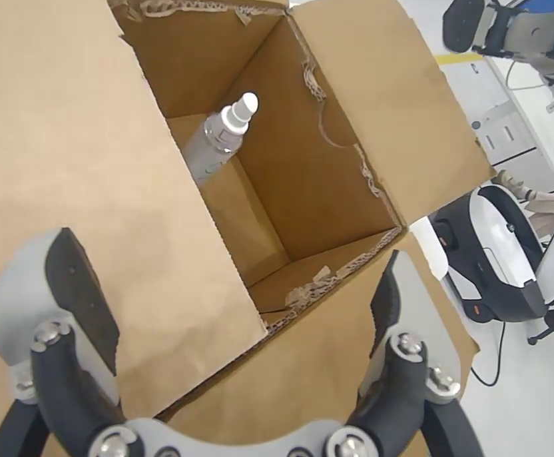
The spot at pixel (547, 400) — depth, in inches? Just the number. 87.0
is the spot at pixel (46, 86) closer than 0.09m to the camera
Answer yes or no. no
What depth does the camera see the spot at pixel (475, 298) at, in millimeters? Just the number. 1767
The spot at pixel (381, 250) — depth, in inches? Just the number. 10.7
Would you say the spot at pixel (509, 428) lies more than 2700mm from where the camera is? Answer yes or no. no
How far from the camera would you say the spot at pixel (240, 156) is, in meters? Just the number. 0.398
